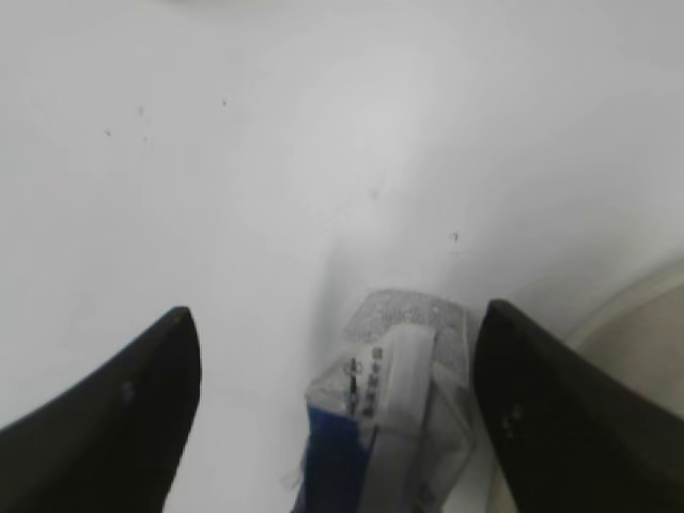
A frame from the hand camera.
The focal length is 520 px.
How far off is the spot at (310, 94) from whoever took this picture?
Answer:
From the lens, the spot at (310, 94) is about 0.20 m away.
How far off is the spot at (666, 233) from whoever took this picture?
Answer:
From the lens, the spot at (666, 233) is about 0.18 m away.
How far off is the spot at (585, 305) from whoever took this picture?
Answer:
From the lens, the spot at (585, 305) is about 0.19 m away.
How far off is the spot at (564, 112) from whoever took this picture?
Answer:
From the lens, the spot at (564, 112) is about 0.19 m away.
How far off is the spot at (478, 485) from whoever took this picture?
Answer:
From the lens, the spot at (478, 485) is about 0.19 m away.
